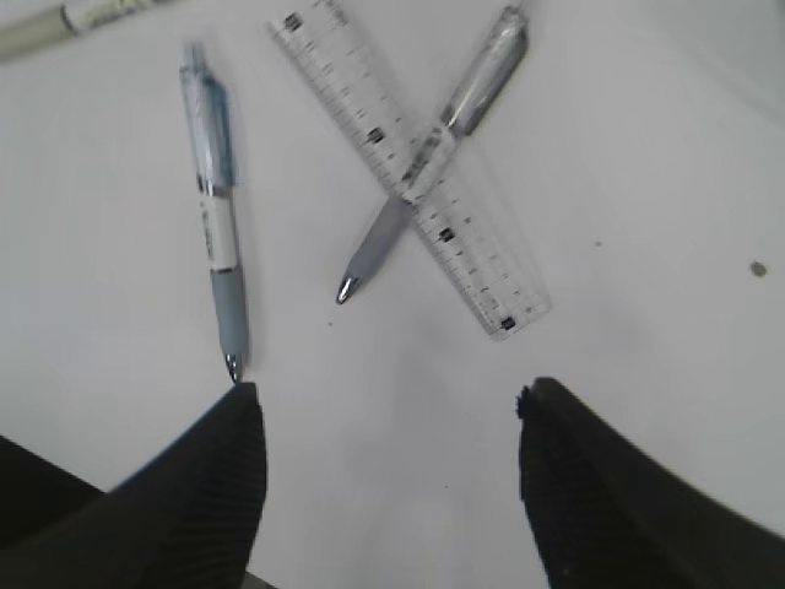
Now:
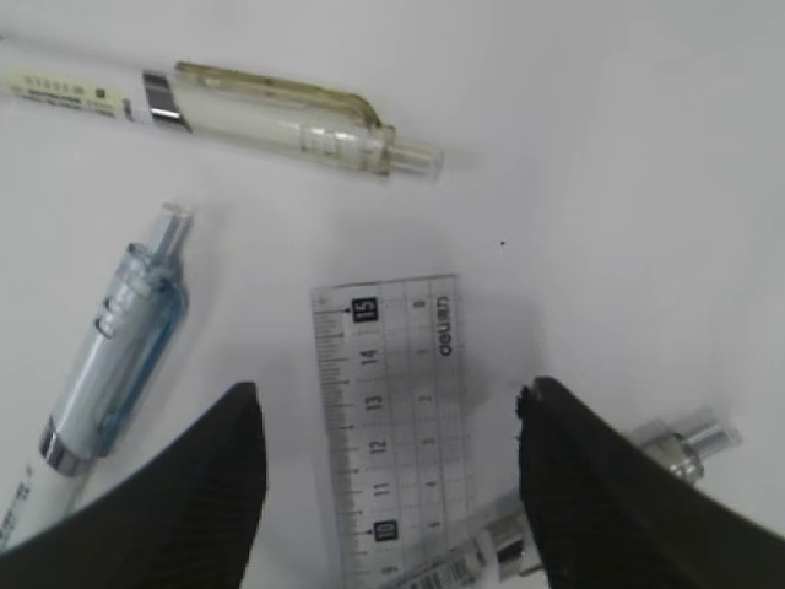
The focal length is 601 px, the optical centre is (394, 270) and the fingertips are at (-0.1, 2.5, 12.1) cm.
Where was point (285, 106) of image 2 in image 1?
out of view
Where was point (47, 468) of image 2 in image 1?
[210, 198]
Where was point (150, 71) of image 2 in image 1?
out of view
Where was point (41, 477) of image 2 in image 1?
[210, 205]
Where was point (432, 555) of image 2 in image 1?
[409, 139]
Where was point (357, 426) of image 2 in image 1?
[328, 85]
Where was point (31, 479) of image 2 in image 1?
[204, 207]
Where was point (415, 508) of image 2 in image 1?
[384, 116]
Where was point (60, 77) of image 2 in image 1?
out of view
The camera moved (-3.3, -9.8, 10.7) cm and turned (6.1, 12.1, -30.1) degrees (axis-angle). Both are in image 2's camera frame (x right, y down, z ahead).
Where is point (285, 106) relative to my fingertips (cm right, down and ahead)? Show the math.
Same point in image 1: out of view, so can't triangulate
Estimated depth: about 12.6 cm
Right of the camera = (x - centre x) * depth / focal length = (285 - 394) * 12.6 / 601 = -2.3 cm
Down from the camera = (y - centre y) * depth / focal length = (106 - 270) * 12.6 / 601 = -3.4 cm
From the fingertips = (right, down, depth) - fingertips = (-2.3, -3.4, 12.6) - (-0.1, 2.5, 12.1) = (-2.2, -5.9, 0.5) cm
Would closing now pinch that exact spot? no
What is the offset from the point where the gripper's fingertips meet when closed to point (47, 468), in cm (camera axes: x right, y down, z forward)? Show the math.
Same point in image 1: (210, 198)
Lens distortion: small
Corrected for the turn = (210, 198) rotated by (-6.1, -12.1, 30.1) degrees = (120, 134)
Parallax in y = 134 - 468 = -334 px
Pixels from centre = 134 - 270 = -136 px
Depth = (focal length * move down - pixels from centre * move ahead) / parallax = (601 * (-9.8) - (-136) * 10.7) / (-334) = (-5889.8 - (-1455.2)) / (-334) = -4434.6 / (-334) = 13.3 cm
Right of the camera = (x - centre x) * depth / focal length = (47 - 394) * 13.3 / 601 = -7.7 cm
Down from the camera = (y - centre y) * depth / focal length = (468 - 270) * 13.3 / 601 = 4.4 cm
From the fingertips = (right, down, depth) - fingertips = (-7.7, 4.4, 13.3) - (-0.1, 2.5, 12.1) = (-7.6, 1.9, 1.2) cm
Would closing now pinch that exact spot? no
